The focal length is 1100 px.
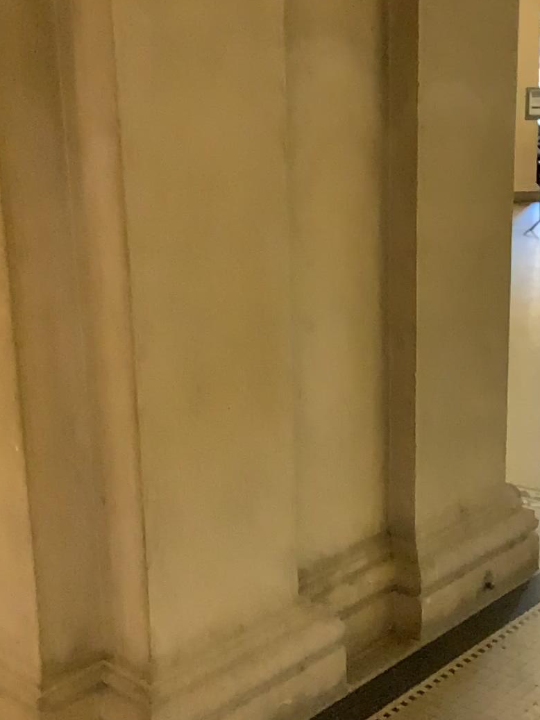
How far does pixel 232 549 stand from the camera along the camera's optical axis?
2805 mm

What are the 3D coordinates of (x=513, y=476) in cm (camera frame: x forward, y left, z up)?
(478, -107, -51)

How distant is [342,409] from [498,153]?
3.20 ft

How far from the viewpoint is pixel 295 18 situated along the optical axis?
2.83 metres

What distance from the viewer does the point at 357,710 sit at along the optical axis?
2946 mm

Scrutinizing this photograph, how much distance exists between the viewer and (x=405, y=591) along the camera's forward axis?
3.36m

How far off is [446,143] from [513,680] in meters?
1.57

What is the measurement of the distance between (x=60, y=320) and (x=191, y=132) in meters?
0.51

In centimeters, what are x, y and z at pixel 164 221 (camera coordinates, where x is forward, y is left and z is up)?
(249, 23, 31)

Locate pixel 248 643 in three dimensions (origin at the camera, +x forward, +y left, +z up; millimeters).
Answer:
(2830, 56, -730)

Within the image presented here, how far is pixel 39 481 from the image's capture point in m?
2.53

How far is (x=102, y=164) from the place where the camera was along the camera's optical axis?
2426mm

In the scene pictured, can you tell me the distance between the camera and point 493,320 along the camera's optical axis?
359cm

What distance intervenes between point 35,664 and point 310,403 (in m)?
1.01

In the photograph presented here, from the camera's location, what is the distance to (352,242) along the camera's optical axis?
3.14 m

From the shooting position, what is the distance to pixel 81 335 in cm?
253
